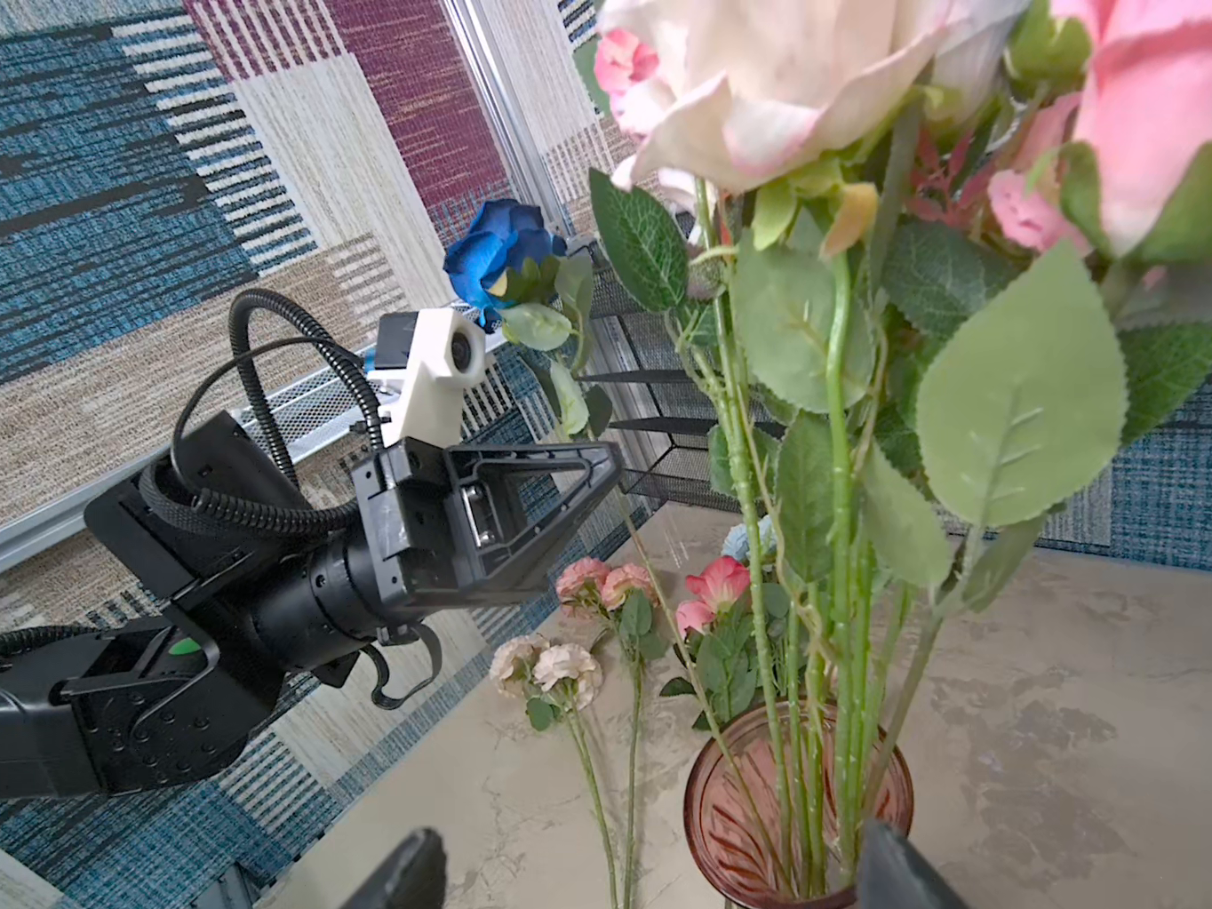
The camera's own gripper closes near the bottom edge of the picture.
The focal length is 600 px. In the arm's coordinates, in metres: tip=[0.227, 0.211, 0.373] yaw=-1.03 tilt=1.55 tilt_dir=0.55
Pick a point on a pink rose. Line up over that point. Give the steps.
Pink rose: pixel (1204, 72)
Spot straight below the gripper: below the picture
Error right in the picture ~ 0.128 m
Error up in the picture ~ 0.069 m
Picture right, in the arm's axes = (cos(yaw), sin(yaw)) = (cos(-1.03), sin(-1.03)) = (0.515, -0.857)
Picture up, in the arm's axes = (-sin(yaw), cos(yaw)) = (0.857, 0.515)
Move = error right * picture right + error up * picture up = 0.128 * (0.515, -0.857) + 0.069 * (0.857, 0.515) = (0.125, -0.074) m
Goal = tip + move = (0.227, 0.211) + (0.125, -0.074) = (0.352, 0.137) m
Distance to move = sqrt(0.125**2 + (-0.074)**2) = 0.145 m
Lined up already (within 0.02 m)? 0.145 >= 0.02, so no
